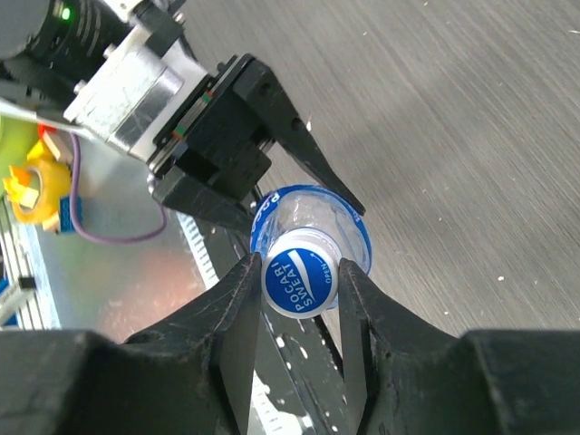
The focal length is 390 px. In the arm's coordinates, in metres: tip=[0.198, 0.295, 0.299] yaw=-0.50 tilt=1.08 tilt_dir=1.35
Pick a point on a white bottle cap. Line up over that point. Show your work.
White bottle cap: pixel (298, 276)
Going straight down, the gripper lands at: (299, 262)
Offset right in the image: about 0.006 m
Offset up in the image: about -0.005 m
Image right, in the arm's axes = (cos(yaw), sin(yaw)) = (cos(-0.50), sin(-0.50)) = (0.878, -0.479)
Image up, in the arm's axes = (-sin(yaw), cos(yaw)) = (0.479, 0.878)
Move = offset right * image right + offset up * image up = 0.006 * (0.878, -0.479) + (-0.005) * (0.479, 0.878) = (0.003, -0.007) m
Goal = tip + move = (0.198, 0.295) + (0.003, -0.007) = (0.201, 0.288) m
Distance to move = sqrt(0.003^2 + (-0.007)^2) = 0.008 m
Lined up before moving (within 0.02 m)? 0.008 < 0.02, so yes
